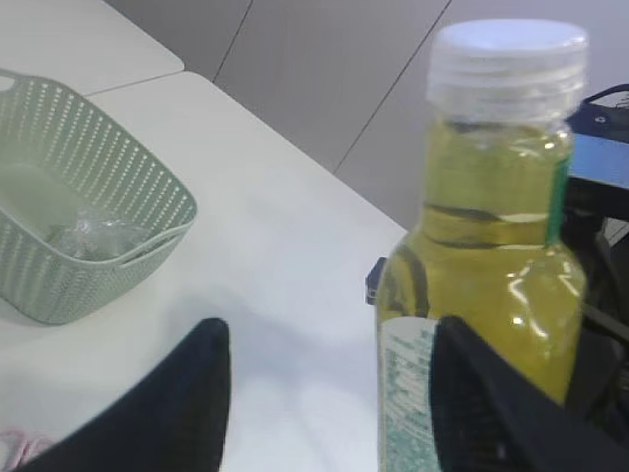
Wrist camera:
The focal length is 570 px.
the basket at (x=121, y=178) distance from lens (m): 0.541
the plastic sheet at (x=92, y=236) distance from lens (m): 0.493
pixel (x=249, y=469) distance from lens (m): 0.457
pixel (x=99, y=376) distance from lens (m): 0.448
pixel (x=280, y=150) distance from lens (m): 0.844
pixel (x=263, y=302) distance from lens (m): 0.596
